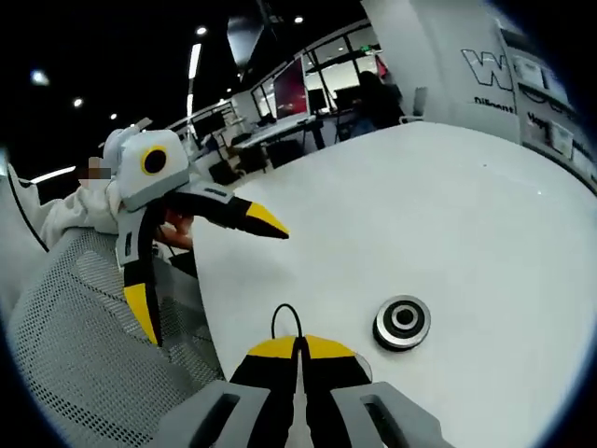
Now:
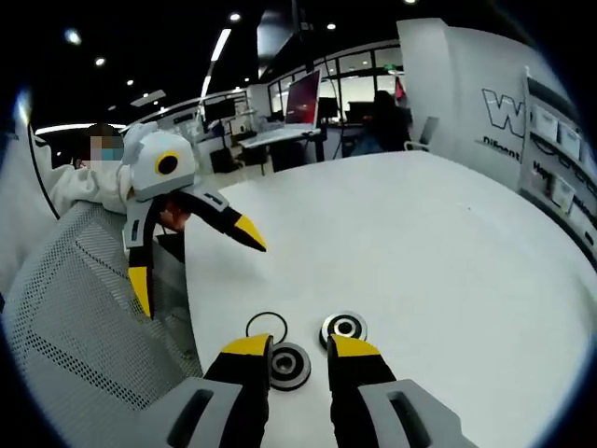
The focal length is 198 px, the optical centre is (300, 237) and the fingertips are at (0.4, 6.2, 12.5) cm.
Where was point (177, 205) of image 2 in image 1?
[177, 211]
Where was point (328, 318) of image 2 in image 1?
[382, 308]
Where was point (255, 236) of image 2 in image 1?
[272, 222]
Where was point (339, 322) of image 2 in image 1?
[397, 310]
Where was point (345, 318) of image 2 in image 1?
[404, 305]
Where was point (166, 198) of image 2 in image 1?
[162, 205]
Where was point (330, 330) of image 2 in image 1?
[388, 322]
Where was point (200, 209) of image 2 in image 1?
[202, 208]
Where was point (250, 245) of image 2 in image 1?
[268, 235]
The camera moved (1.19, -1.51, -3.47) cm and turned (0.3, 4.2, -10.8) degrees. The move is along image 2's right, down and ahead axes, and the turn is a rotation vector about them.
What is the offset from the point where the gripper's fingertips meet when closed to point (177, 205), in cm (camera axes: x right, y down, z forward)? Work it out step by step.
Same point in image 1: (177, 211)
Lens distortion: too large to triangulate
Depth: about 21.5 cm
Right of the camera: about -15.7 cm
Down from the camera: about -4.1 cm
From the fingertips = (right, down, depth) - fingertips = (-15.7, -4.1, 21.5) - (0.4, 6.2, 12.5) = (-16.1, -10.3, 9.0) cm
Would closing now pinch that exact spot? no
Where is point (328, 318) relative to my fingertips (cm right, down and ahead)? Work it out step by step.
Same point in image 1: (382, 308)
Lens distortion: too large to triangulate
Depth: about 17.4 cm
Right of the camera: about 2.6 cm
Down from the camera: about 7.6 cm
From the fingertips = (right, down, depth) - fingertips = (2.6, 7.6, 17.4) - (0.4, 6.2, 12.5) = (2.2, 1.4, 4.9) cm
Would closing now pinch that exact spot? no
